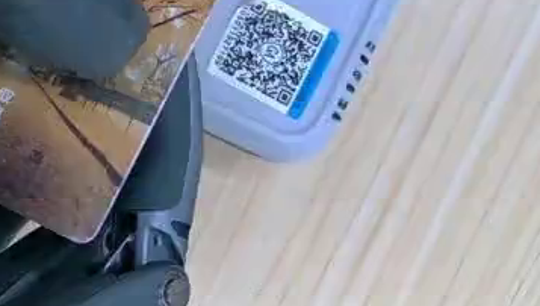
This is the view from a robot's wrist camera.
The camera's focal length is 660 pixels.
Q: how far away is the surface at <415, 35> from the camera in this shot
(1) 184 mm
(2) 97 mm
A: 1
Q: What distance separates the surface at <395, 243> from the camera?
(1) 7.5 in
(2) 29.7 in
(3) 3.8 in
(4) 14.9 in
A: 1
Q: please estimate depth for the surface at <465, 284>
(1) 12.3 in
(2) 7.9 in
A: 2
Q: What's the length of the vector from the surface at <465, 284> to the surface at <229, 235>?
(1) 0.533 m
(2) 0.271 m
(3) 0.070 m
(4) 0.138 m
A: 3
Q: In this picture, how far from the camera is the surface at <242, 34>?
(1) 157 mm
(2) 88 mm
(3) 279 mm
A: 1
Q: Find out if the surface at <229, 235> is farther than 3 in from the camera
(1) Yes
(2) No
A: 1
